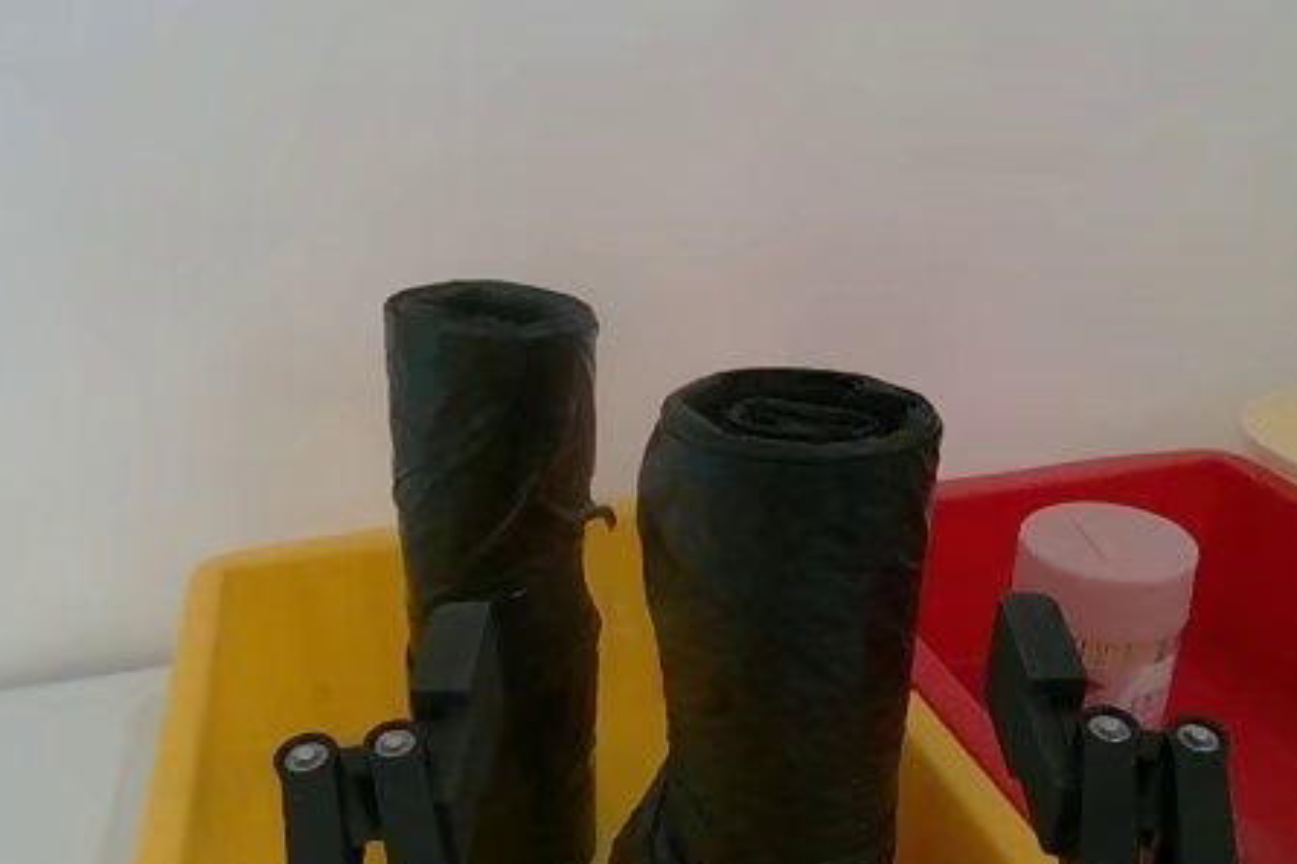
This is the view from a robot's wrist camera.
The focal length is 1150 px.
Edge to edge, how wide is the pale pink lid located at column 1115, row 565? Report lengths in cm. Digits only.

5.1

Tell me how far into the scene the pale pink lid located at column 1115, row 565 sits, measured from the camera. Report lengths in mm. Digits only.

338

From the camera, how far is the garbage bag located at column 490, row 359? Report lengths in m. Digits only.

0.260

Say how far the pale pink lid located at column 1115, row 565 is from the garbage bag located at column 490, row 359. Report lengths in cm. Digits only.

19.3

